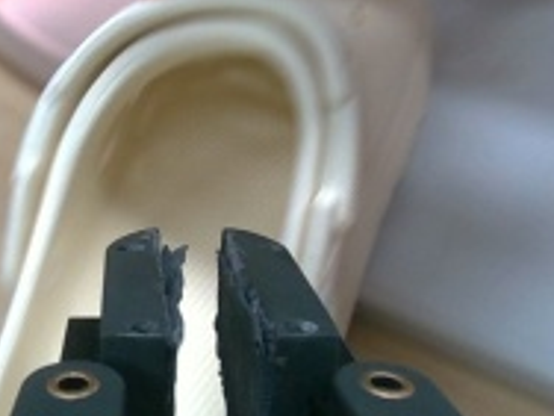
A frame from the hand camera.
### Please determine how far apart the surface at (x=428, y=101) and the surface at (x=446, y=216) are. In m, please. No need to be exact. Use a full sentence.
The straight-line distance between the surface at (x=428, y=101) and the surface at (x=446, y=216) is 0.06 m.

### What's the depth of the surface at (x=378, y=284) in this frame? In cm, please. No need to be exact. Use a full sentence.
Looking through the camera, the surface at (x=378, y=284) is about 23 cm away.

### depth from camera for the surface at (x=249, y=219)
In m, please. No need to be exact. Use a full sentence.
From the viewpoint of this photo, the surface at (x=249, y=219) is 0.21 m away.

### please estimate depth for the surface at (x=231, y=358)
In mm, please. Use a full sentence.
The surface at (x=231, y=358) has a depth from the camera of 91 mm.

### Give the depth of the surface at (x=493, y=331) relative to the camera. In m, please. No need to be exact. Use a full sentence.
The surface at (x=493, y=331) has a depth from the camera of 0.21 m.

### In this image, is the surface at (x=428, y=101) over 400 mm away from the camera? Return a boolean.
False

